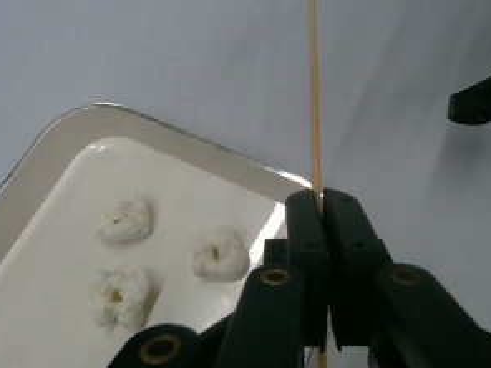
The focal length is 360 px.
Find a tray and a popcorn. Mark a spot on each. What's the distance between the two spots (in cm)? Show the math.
Tray: pixel (20, 345), depth ~ 15.1 cm
Popcorn: pixel (219, 254), depth ~ 14.8 cm
Difference across the image ~ 9.4 cm
Depth difference = 15.1 - 14.8 = 0.3 cm
Distance = sqrt(difference across the image**2 + depth difference**2) = sqrt(9.4**2 + 0.3**2) = 9.4 cm
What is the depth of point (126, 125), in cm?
17.2
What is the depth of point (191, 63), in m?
0.20
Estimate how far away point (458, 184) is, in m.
0.16
